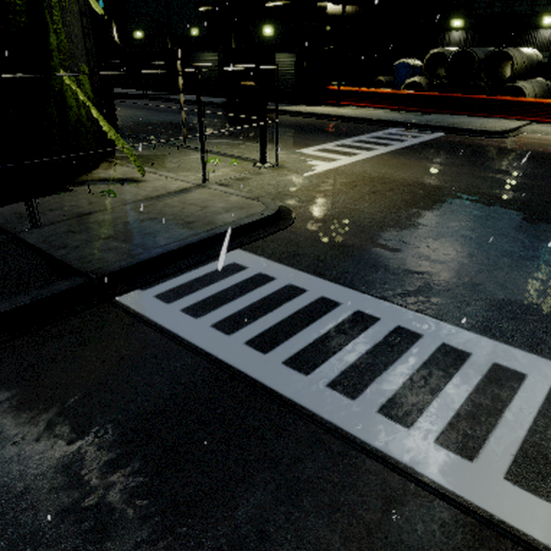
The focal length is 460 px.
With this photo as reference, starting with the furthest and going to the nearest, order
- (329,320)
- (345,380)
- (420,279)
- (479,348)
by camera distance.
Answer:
(420,279) → (329,320) → (479,348) → (345,380)

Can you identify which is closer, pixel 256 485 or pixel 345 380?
pixel 256 485

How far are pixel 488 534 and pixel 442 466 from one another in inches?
29.0

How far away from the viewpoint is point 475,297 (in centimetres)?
767

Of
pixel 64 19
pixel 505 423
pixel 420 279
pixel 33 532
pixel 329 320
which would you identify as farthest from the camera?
pixel 64 19

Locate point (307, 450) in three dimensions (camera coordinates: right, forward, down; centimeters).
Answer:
(34, 470, 181)

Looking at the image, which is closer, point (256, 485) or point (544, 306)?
point (256, 485)

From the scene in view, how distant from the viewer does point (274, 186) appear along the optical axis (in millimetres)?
13509

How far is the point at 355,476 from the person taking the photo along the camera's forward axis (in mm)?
4411

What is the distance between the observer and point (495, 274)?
847 centimetres

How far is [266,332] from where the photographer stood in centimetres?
671

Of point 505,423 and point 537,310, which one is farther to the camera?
point 537,310

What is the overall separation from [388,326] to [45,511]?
4845 millimetres

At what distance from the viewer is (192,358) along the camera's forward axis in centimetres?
614

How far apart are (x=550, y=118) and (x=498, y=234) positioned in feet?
61.0

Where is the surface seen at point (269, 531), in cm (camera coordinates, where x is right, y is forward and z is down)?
(-5, 390, 220)

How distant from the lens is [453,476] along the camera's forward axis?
14.5ft

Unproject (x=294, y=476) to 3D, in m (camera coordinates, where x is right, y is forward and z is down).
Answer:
(0.19, 4.41, 1.95)

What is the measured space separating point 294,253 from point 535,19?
3188 centimetres

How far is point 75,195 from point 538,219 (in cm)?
1169

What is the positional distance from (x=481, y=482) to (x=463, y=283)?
444 centimetres

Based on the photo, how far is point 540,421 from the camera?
5.07m

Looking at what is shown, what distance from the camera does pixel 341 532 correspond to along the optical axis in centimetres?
389
